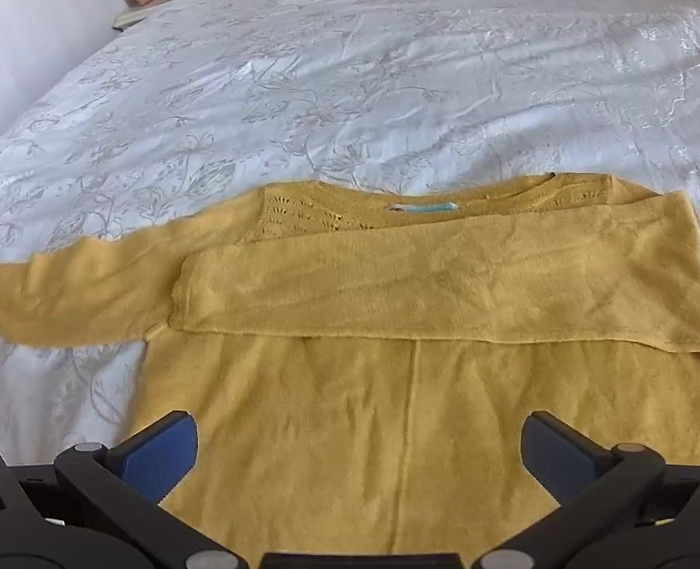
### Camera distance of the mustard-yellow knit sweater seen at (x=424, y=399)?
~0.288 meters.

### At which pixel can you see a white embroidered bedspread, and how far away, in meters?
(x=491, y=64), 0.551 meters

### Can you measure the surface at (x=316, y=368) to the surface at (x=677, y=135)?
~0.406 meters.

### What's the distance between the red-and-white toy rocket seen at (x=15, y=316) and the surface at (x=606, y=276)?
I don't see a red-and-white toy rocket.

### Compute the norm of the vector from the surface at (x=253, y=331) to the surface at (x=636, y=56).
~0.575 meters.

